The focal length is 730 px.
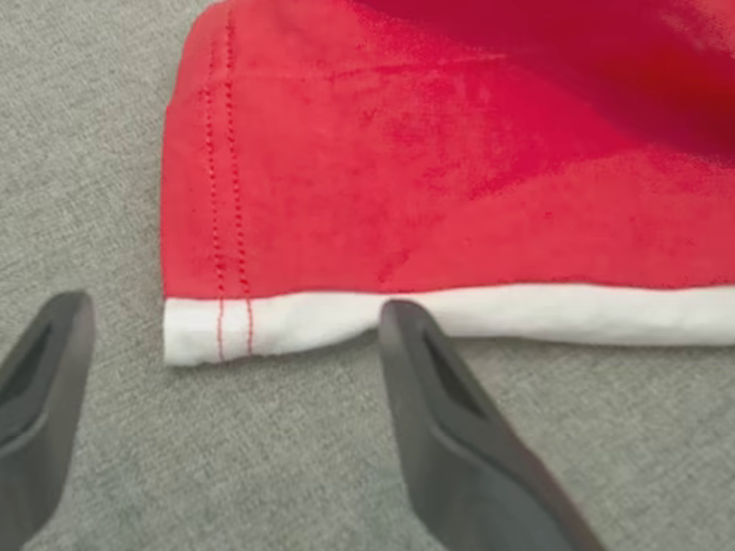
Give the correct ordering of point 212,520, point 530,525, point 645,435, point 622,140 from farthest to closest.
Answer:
point 622,140
point 645,435
point 212,520
point 530,525

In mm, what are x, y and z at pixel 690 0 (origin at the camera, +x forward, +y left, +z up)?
(163, -64, 56)

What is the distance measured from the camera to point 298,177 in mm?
156

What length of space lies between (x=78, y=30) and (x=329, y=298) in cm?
12.1

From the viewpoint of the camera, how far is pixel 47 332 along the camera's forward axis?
0.297 ft

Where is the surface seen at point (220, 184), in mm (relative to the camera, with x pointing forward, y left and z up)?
(151, 31, 19)

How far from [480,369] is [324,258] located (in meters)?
0.038

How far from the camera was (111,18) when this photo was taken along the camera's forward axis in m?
0.204

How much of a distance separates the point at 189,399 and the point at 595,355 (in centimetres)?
8.1

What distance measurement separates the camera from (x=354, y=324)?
0.472ft

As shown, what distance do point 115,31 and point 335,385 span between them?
0.127m

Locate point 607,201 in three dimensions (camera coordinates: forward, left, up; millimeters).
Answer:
(167, -50, 16)

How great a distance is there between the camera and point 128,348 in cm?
14.2

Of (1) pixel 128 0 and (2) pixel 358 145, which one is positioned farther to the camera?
(1) pixel 128 0

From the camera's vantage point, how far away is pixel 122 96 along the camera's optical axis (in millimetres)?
184

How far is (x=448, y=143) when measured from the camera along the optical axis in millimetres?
167

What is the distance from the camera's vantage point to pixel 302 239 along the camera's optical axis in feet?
0.490

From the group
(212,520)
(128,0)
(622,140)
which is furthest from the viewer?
(128,0)

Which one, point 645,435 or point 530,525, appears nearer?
point 530,525

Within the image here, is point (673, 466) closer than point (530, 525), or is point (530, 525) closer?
point (530, 525)

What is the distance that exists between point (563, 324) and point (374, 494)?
0.164 feet

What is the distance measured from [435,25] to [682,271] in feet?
0.245

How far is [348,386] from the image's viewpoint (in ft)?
0.473
